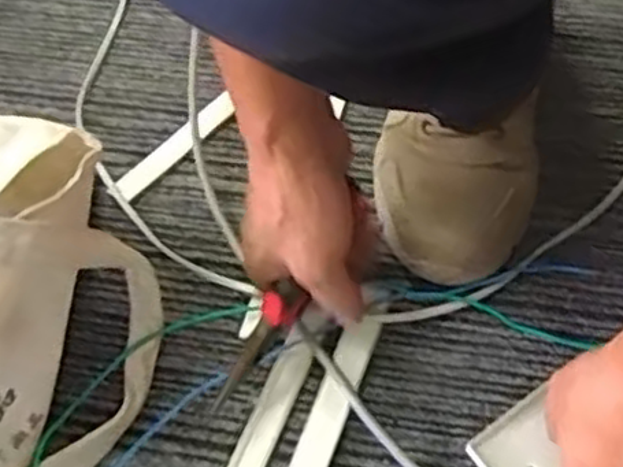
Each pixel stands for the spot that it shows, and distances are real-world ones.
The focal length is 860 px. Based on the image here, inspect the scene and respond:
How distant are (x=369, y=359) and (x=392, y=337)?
0.02 metres

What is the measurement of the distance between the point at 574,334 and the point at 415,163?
15.2 centimetres

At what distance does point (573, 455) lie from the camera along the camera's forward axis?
0.41m

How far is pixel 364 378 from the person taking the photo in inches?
21.60

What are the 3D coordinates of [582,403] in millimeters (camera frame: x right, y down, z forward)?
(127, 78, 397)

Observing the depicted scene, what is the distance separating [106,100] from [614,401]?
47.8 centimetres

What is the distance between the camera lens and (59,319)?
1.783 feet

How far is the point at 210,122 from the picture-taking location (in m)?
0.67

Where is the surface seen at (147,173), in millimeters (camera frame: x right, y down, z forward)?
(-119, -46, 655)

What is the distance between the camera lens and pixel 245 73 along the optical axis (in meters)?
0.43

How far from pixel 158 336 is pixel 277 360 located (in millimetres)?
78

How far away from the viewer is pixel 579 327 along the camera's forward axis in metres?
0.55

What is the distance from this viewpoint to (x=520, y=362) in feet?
1.79

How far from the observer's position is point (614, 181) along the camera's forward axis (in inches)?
23.85

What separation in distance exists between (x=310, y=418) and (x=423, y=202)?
0.501 ft

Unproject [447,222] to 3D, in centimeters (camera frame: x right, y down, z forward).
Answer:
(8.9, -0.8, 55.1)

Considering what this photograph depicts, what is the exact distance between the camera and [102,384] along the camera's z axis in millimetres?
565
